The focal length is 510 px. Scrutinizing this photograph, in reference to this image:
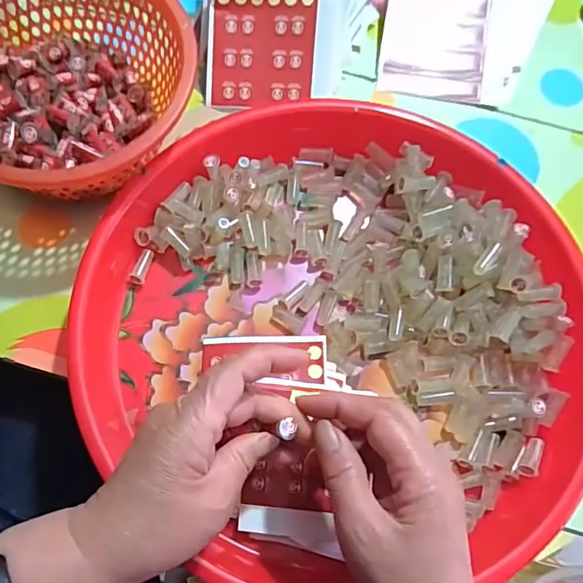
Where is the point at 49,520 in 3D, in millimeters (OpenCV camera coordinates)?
(-117, 110, 215)

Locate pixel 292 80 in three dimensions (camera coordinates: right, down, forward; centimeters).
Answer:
(-0.5, -15.8, 42.9)

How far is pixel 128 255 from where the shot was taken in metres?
0.343

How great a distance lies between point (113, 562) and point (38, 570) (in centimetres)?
3.6

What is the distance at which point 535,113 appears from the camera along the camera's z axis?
1.524 feet

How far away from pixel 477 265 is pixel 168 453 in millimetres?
243

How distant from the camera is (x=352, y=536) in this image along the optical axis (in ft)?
0.747

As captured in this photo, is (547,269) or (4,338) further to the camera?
(547,269)

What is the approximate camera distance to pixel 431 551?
224mm

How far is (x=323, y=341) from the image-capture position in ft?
1.129

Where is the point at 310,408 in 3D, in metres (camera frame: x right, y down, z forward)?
(0.008, 0.064, 0.266)

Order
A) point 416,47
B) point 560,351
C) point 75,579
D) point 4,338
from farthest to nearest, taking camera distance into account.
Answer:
point 416,47, point 560,351, point 4,338, point 75,579

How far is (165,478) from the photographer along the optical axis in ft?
0.698

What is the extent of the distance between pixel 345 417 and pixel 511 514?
142mm

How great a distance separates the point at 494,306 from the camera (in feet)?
1.215

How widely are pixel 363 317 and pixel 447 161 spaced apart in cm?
12.9

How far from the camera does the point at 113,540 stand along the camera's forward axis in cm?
20.1

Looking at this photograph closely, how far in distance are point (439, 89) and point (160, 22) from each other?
225 millimetres

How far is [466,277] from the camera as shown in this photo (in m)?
0.369

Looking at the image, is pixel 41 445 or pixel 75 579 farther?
pixel 41 445

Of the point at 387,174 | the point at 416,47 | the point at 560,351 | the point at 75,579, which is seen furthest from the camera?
the point at 416,47

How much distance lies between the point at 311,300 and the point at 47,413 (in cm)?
21.6

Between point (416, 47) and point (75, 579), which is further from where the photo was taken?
point (416, 47)
